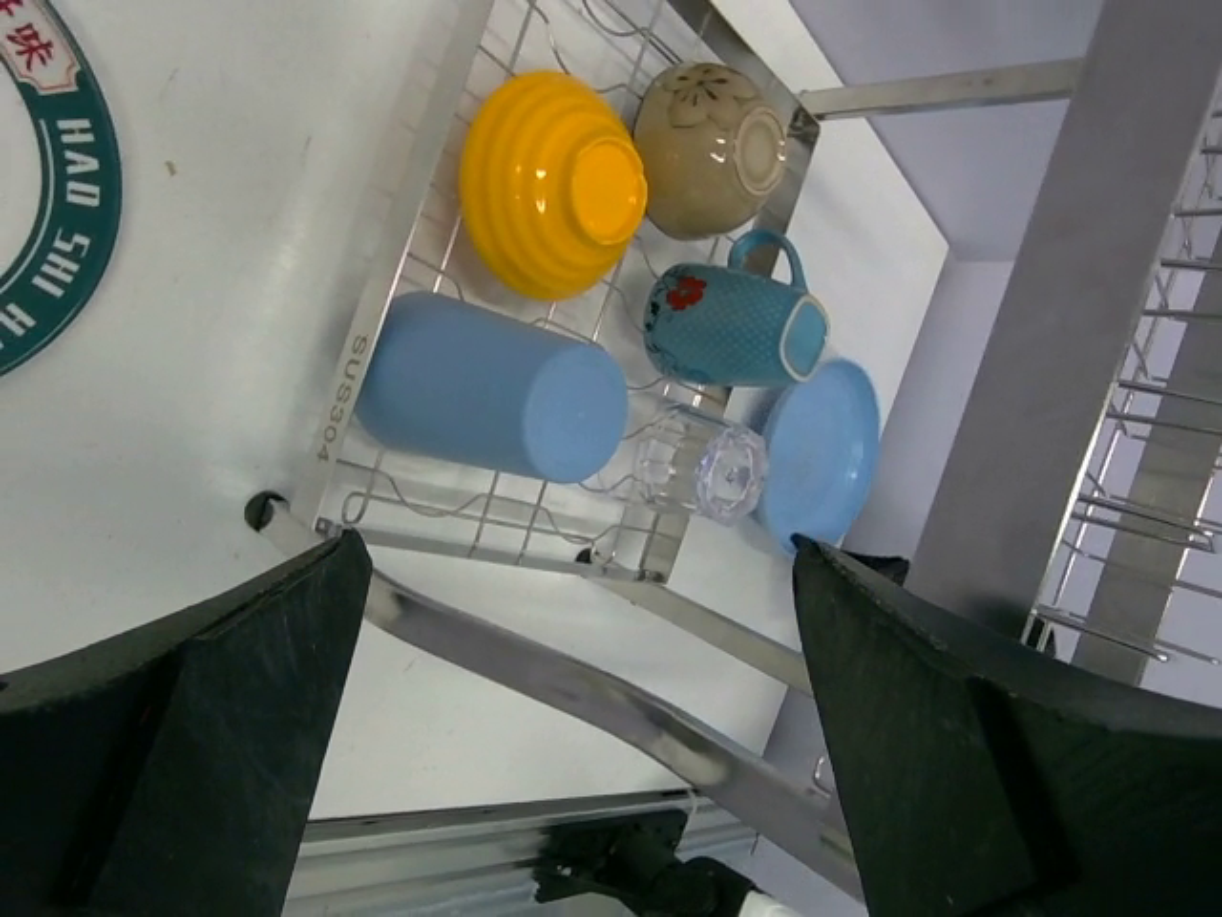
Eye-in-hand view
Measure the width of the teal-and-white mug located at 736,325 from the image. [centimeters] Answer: 11.3 centimeters
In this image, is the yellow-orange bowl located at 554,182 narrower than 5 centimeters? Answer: no
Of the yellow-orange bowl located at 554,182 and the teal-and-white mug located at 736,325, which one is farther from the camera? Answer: the teal-and-white mug
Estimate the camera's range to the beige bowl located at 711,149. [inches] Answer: 17.6 inches
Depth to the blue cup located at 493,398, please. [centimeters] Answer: 30.9 centimeters
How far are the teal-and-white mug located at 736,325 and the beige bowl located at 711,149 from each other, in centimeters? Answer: 10.5 centimeters
